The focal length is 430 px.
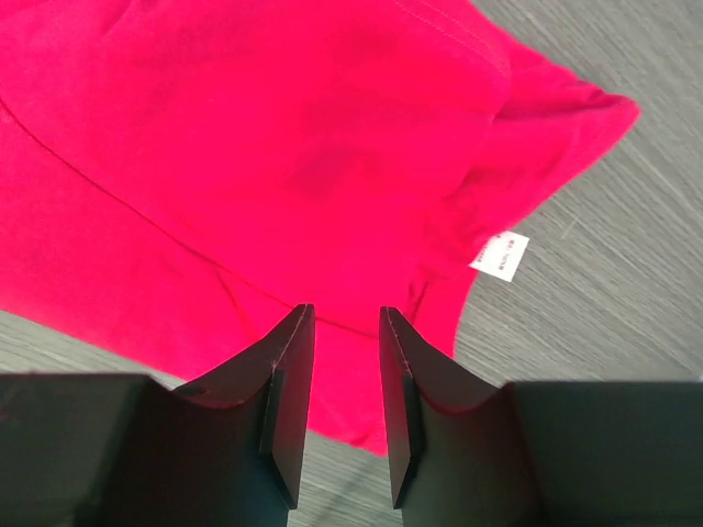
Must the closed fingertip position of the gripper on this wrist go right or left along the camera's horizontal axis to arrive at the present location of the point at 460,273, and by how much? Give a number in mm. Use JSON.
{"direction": "right", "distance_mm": 61}

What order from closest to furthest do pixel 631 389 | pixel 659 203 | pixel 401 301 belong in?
pixel 631 389 < pixel 401 301 < pixel 659 203

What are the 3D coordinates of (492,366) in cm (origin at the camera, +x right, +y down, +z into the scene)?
(8.5, 6.3, 26.3)

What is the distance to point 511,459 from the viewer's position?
0.04 metres

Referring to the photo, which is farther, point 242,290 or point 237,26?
point 242,290

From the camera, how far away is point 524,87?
206 millimetres

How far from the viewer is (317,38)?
0.18 meters

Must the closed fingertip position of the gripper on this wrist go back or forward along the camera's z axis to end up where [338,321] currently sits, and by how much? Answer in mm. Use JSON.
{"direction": "forward", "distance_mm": 78}

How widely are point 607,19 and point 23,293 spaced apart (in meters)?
0.31

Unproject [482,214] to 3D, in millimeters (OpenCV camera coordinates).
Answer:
(65, -24, 214)

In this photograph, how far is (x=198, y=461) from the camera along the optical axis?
48mm

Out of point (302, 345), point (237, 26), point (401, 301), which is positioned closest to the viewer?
point (302, 345)

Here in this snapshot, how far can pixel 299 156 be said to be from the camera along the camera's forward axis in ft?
0.65

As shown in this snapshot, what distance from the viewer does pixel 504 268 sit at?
231mm

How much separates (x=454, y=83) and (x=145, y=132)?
0.14 meters

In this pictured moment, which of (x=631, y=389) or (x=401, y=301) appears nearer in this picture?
(x=631, y=389)

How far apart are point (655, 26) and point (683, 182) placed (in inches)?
3.62

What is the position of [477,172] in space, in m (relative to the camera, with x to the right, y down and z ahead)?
(0.061, -0.044, 0.210)

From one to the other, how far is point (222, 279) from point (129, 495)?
0.587ft

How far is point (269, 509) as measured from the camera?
0.264 ft

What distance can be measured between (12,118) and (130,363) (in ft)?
0.39

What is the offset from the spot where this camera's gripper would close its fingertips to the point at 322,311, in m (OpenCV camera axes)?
(-0.013, 0.007, 0.074)

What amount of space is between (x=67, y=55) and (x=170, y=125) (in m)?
0.04

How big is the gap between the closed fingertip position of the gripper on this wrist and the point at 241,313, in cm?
8.3

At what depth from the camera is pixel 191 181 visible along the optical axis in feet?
0.62

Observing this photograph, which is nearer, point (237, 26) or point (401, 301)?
point (237, 26)

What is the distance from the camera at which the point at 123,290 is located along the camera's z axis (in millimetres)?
196
